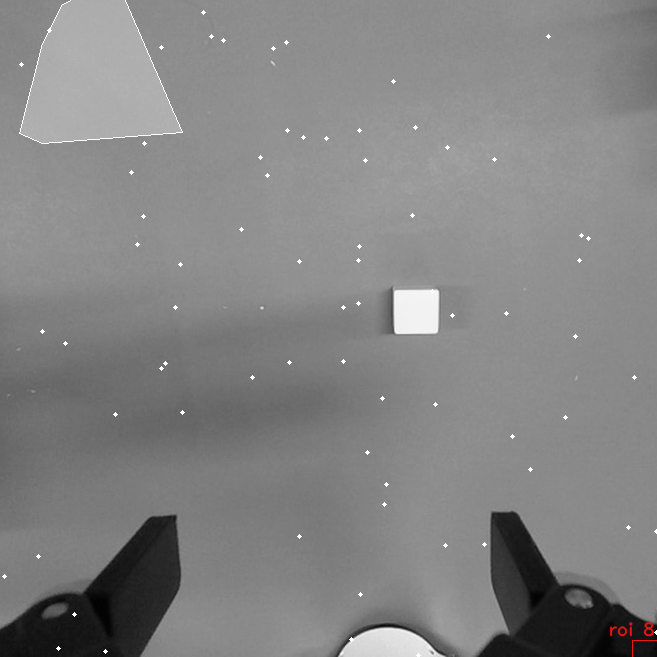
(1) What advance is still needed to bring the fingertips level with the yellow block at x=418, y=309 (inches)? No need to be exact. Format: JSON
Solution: {"value_in": 17}
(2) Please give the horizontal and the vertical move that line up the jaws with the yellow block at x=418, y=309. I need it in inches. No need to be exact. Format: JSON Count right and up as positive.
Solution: {"right_in": 3, "up_in": 1}
